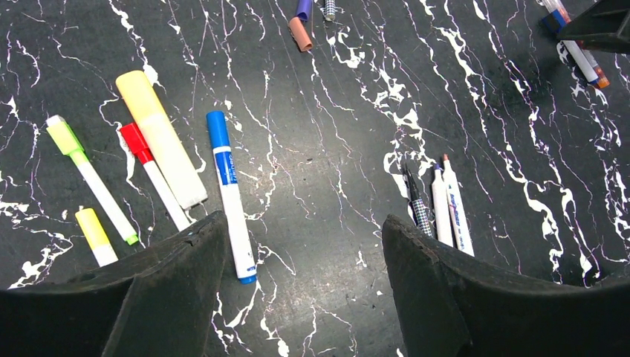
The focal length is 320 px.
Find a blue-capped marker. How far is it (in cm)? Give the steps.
Position in the image: (229, 193)
Endpoints: (215, 111), (249, 283)
Span in pixels = sqrt((249 - 215)**2 + (283 - 111)**2) = 175 px
Actual span ~ 14.3 cm
Distance = focal length * actual span / span in pixels = 320 * 14.3 / 175 = 26.1 cm
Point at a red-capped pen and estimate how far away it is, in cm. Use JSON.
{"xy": [151, 175], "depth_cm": 25.3}
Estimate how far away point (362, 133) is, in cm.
31.4
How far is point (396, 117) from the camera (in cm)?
32.6
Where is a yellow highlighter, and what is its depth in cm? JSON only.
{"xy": [160, 137], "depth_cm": 25.3}
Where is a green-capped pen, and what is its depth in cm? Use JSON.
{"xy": [89, 179], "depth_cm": 24.3}
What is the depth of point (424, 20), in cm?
35.4
